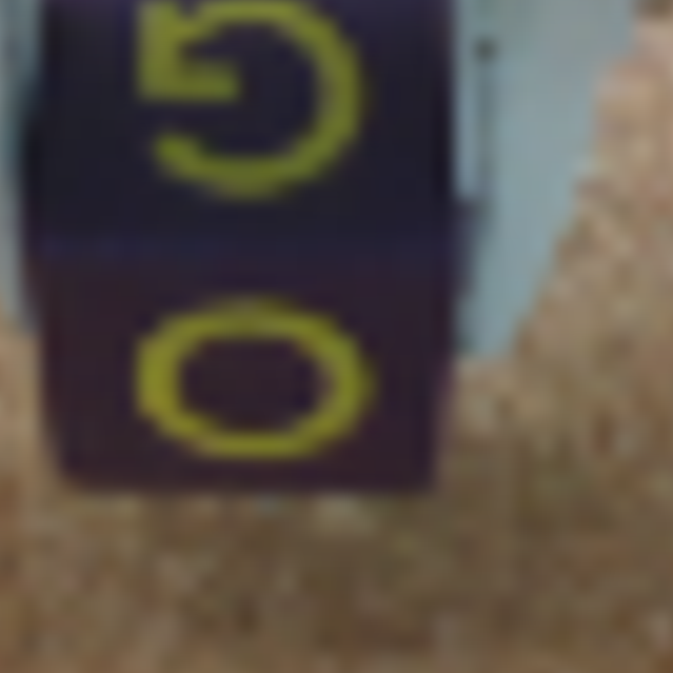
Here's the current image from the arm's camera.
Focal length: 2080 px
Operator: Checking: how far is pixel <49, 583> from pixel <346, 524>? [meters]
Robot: The direct distance between pixel <49, 583> and pixel <346, 524> works out to 0.03 meters.
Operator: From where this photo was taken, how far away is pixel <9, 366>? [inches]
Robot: Looking through the camera, pixel <9, 366> is about 10 inches away.
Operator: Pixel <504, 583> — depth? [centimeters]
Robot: The camera is separated from pixel <504, 583> by 22 centimeters.
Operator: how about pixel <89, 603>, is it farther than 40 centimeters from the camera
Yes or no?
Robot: no
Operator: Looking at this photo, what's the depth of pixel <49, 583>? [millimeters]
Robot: Relative to the camera, pixel <49, 583> sits at a depth of 225 millimeters.
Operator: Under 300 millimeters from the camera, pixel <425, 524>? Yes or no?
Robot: yes
